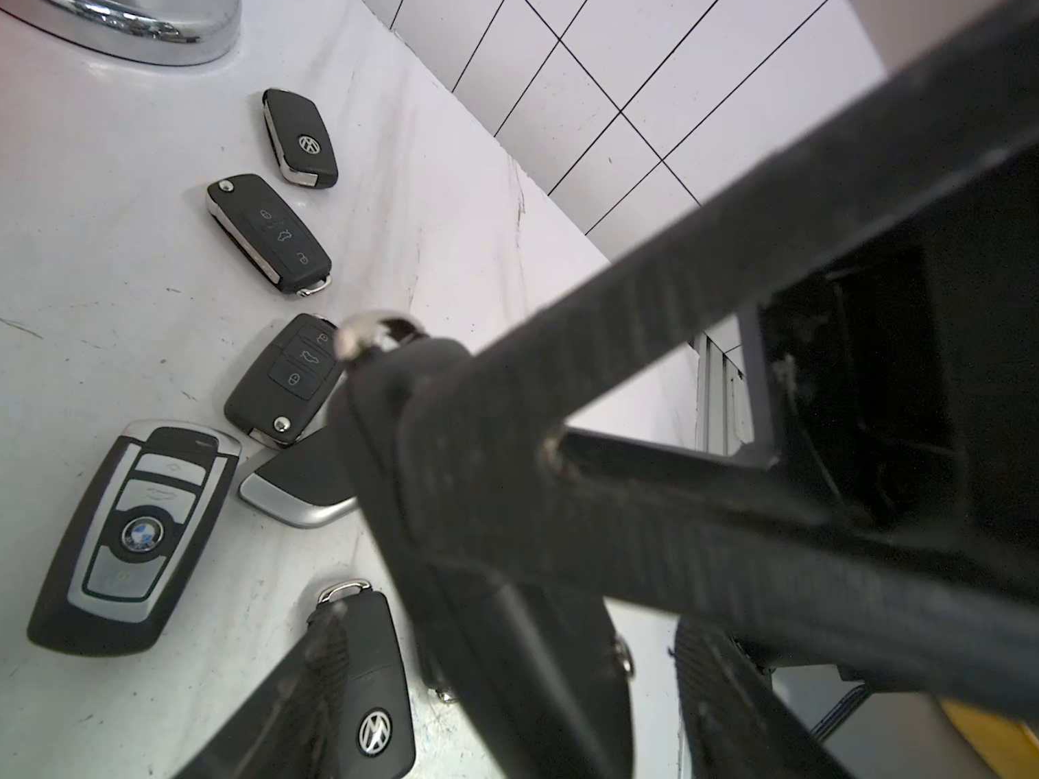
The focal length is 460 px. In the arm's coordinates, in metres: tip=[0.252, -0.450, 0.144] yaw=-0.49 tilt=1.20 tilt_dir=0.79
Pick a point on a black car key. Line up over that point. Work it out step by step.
Black car key: at (263, 225)
Where the gripper would land: (312, 678)
Offset right in the image ≈ -0.074 m
Offset up in the image ≈ 0.178 m
Image right, in the arm's axes = (cos(yaw), sin(yaw)) = (cos(-0.49), sin(-0.49)) = (0.882, -0.471)
Image up, in the arm's axes = (-sin(yaw), cos(yaw)) = (0.471, 0.882)
Move = offset right * image right + offset up * image up = -0.074 * (0.882, -0.471) + 0.178 * (0.471, 0.882) = (0.019, 0.192) m
New position = tip + move = (0.252, -0.450) + (0.019, 0.192) = (0.271, -0.258) m
Distance to move = sqrt(0.019^2 + 0.192^2) = 0.193 m
Lined up already (within 0.02 m)? 0.193 >= 0.02, so no
